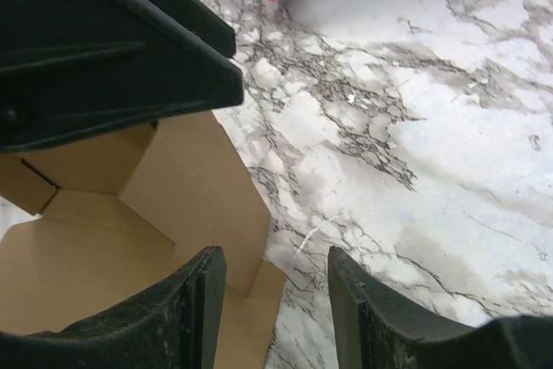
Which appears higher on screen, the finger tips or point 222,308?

the finger tips

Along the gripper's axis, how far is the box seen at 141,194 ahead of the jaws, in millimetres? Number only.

8

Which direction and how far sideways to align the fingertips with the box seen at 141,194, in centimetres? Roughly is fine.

5 left

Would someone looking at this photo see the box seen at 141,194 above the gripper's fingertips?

yes

